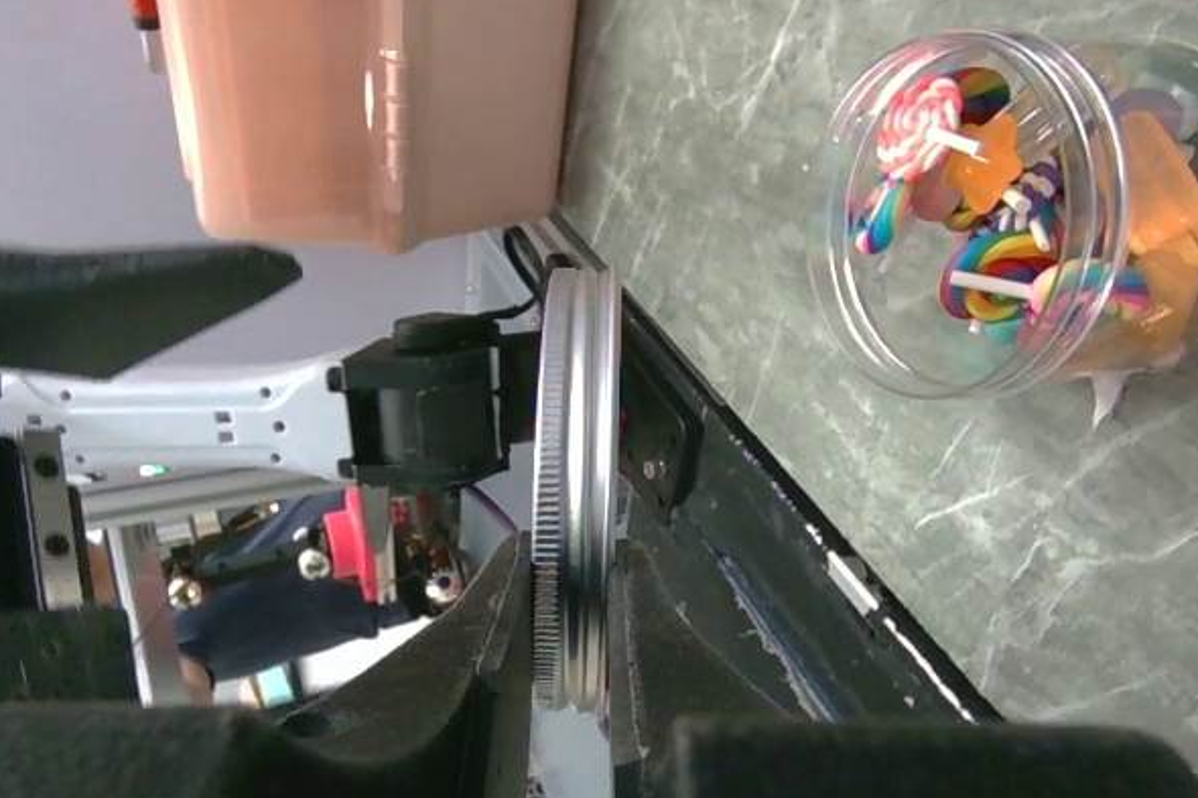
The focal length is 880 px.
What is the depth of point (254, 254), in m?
0.178
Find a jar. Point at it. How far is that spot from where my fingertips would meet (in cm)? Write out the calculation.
Where the fingertips would meet: pixel (576, 555), depth ≈ 14.9 cm
Jar: pixel (1040, 169), depth ≈ 19.7 cm
Forward = object depth - fingertip depth = 19.7 - 14.9 = 4.8 cm
Right of the fingertips ≈ 10.3 cm
Down from the fingertips ≈ -8.1 cm
Total distance = sqrt(forward^2 + right^2 + down^2) = sqrt(4.8^2 + 10.3^2 + (-8.1)^2) = 14.0 cm
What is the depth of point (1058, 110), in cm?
19.0
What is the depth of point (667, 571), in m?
0.487
